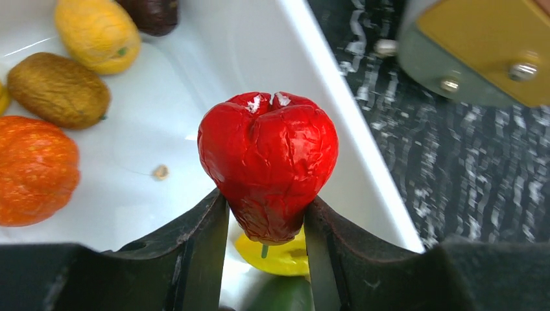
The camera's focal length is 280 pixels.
how far is the yellow fruit at [96, 27] from the pumpkin at [39, 151] in real life
Use inches. Roughly is fine.

4 in.

Would the wrinkled red toy fruit at [268, 142] go between two walls 3 in apart?
Options: No | Yes

Yes

Need depth of the yellow fruit at [96, 27] from the camera.
Options: 8 in | 4 in

8 in

